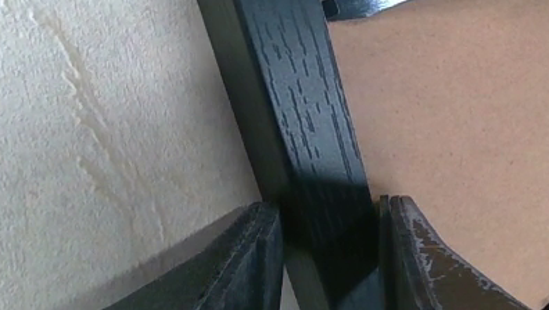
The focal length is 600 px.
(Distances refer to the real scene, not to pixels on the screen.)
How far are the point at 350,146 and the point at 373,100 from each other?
1.8cm

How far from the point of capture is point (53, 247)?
13.9cm

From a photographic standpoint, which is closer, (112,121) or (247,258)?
(247,258)

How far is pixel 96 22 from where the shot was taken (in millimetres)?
130

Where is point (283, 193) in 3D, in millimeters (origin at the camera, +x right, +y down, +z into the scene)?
(3, 9, 139)

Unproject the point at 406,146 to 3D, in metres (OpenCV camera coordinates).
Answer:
(0.035, -0.002, 0.156)

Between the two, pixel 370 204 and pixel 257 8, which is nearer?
pixel 257 8

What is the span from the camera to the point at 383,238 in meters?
0.130

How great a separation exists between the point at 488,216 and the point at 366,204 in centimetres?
5.3

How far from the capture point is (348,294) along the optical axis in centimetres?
14.6

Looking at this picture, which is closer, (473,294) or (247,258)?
(473,294)

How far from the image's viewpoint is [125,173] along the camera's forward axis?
141mm

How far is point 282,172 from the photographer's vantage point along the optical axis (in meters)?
0.134

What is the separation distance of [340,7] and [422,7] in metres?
0.027

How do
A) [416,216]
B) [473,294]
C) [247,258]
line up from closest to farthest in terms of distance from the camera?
[473,294] → [247,258] → [416,216]

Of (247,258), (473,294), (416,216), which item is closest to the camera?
(473,294)

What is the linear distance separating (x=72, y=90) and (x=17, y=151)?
0.016 metres

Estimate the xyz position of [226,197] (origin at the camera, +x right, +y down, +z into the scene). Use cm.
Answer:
(-1.1, 1.0, 15.3)

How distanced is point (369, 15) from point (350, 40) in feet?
0.033

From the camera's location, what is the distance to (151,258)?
149mm

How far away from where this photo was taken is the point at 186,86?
14.1 centimetres

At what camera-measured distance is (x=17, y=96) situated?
0.128 meters

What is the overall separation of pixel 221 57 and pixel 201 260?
52mm
